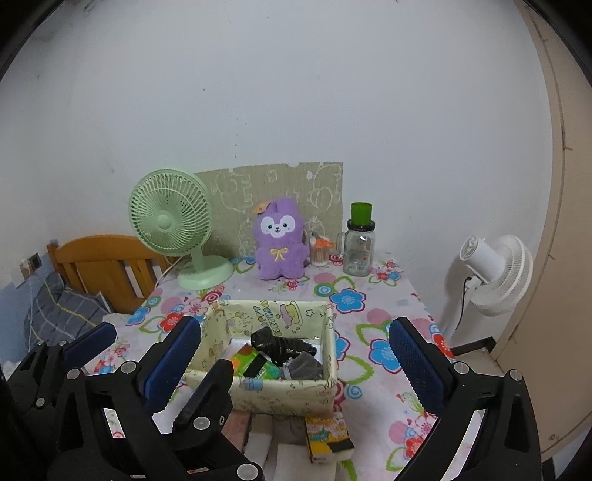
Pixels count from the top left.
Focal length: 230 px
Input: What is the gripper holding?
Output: nothing
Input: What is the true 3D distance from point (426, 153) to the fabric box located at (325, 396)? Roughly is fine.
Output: About 0.70 metres.
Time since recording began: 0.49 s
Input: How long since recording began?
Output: 0.49 s
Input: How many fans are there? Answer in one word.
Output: Two
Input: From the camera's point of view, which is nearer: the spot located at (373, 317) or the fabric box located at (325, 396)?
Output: The fabric box.
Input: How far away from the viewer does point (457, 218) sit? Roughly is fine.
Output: About 0.65 metres.
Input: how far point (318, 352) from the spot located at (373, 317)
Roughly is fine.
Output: About 0.15 metres.
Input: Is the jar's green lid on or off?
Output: The green lid is on the jar.
